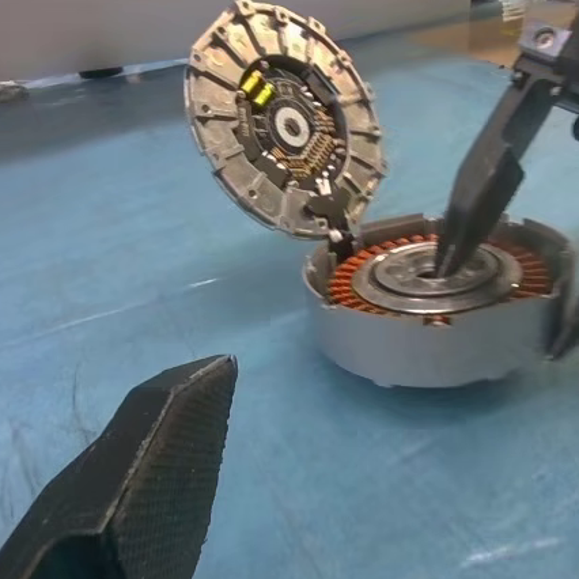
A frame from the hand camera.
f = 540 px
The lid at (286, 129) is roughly 8.3 cm across.
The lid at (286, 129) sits 19.9 cm from the camera.
